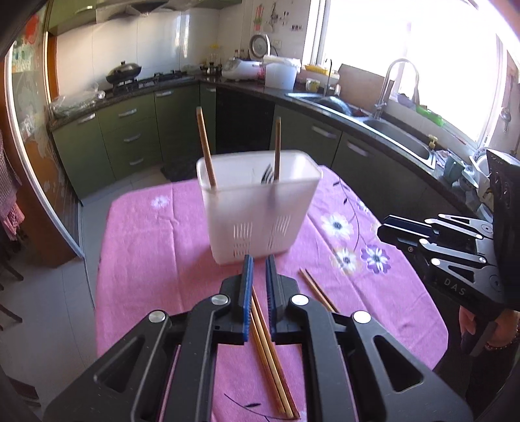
the white bin located at <253, 218>_width:
13 centimeters
the white bin located at <253, 218> z-depth:
24 centimeters
range to the wooden chopstick located at <210, 173>:
18 centimeters
